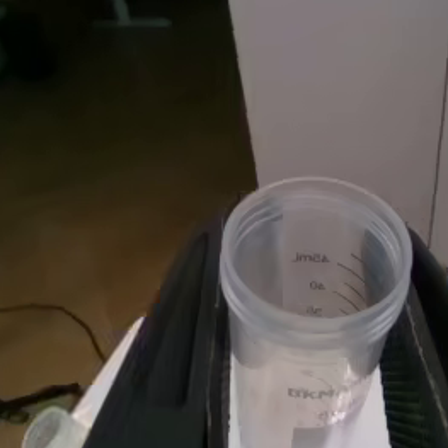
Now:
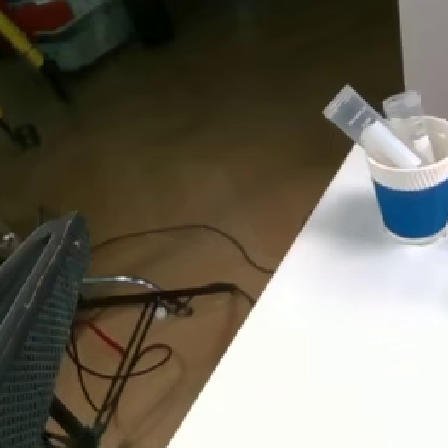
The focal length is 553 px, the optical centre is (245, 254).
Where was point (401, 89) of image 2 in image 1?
hidden
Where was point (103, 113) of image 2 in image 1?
out of view
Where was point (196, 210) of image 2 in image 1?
[49, 285]
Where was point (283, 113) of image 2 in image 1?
[155, 172]
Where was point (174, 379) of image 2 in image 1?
out of view
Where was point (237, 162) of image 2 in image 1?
[100, 228]
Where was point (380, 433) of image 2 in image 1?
out of view
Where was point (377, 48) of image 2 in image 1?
hidden
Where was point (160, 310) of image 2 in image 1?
out of view
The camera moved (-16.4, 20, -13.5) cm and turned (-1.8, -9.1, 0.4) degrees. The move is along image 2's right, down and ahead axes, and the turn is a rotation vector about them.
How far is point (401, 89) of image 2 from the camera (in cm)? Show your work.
Same point in image 1: hidden, so can't triangulate
Depth by eye ≈ 214.9 cm
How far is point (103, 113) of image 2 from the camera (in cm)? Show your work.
Same point in image 1: out of view, so can't triangulate
Depth by eye ≈ 273.0 cm
